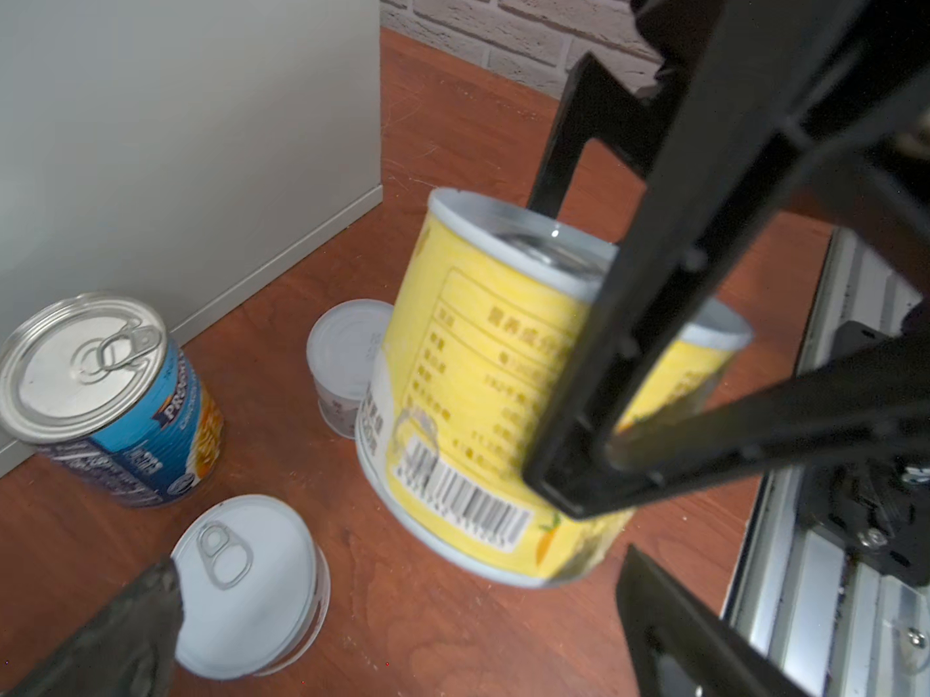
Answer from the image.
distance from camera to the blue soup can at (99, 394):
22.3 cm
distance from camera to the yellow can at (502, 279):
7.8 cm
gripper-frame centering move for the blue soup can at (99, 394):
left by 14.9 cm, down by 4.2 cm
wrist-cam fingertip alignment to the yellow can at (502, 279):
right by 1.9 cm, up by 5.9 cm
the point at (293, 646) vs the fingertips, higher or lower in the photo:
lower
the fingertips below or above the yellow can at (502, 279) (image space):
below
